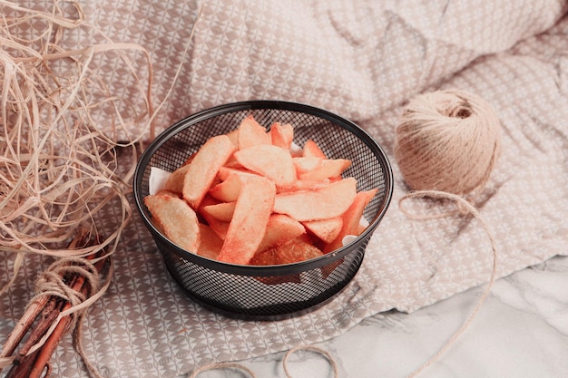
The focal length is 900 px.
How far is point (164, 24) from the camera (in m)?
0.739
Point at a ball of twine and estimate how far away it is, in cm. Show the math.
Position in the image: (447, 142)
Opposite edges: (407, 184), (485, 101)
Size in pixels = √((485 - 407)² + (184 - 101)²) = 114 px
Real size ≈ 9.3 cm
Depth = focal length × real size / size in pixels = 900 × 9.3 / 114 = 73.4 cm
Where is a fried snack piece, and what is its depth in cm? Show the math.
Position in the image: (249, 220)
Opposite edges: (232, 263), (265, 178)
Size in pixels = √((265 - 232)² + (263 - 178)²) = 91 px
Real size ≈ 6.2 cm
Depth = focal length × real size / size in pixels = 900 × 6.2 / 91 = 61.3 cm
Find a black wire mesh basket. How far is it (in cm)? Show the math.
Position in the image: (268, 278)
Opposite edges: (193, 298), (347, 121)
Size in pixels = √((347 - 193)² + (298 - 121)²) = 235 px
Real size ≈ 17.1 cm
Depth = focal length × real size / size in pixels = 900 × 17.1 / 235 = 65.5 cm
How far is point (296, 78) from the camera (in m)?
0.773
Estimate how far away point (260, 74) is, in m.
0.768
